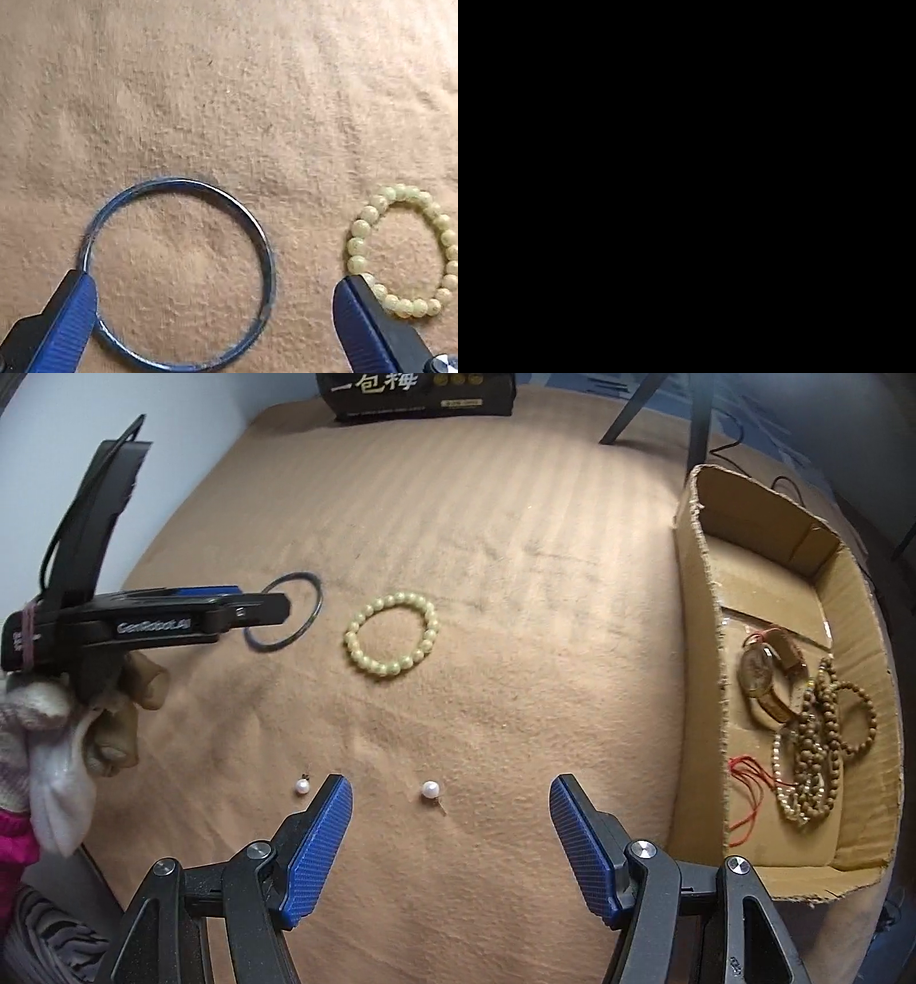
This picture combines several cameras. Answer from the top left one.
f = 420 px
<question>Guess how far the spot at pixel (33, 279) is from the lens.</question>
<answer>Close to 12.9 cm.</answer>
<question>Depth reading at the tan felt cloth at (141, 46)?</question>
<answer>Estimated at 17.0 cm.</answer>
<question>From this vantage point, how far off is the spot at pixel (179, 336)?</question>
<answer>13.7 cm or so.</answer>
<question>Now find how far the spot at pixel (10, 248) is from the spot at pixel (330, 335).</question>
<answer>It comes to 12.1 cm.</answer>
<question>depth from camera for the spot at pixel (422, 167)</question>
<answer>Its depth is about 19.1 cm.</answer>
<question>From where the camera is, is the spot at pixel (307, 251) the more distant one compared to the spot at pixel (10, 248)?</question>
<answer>yes</answer>
